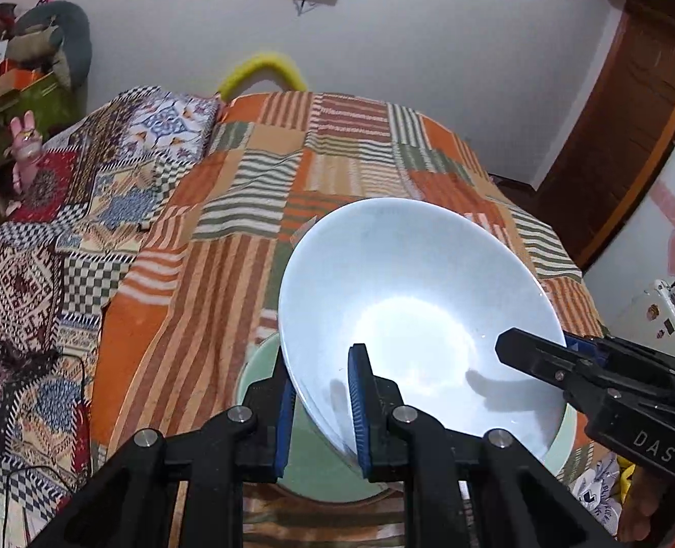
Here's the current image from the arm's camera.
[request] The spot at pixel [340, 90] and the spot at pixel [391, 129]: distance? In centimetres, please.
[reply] 88.9 centimetres
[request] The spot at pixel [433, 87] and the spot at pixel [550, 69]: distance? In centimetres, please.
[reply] 94.6 centimetres
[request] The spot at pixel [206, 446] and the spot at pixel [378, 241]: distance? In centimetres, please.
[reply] 12.5 centimetres
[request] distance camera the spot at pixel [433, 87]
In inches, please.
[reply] 57.4 inches
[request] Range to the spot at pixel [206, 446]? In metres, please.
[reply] 0.062 metres
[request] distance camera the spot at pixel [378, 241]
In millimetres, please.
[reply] 159 millimetres
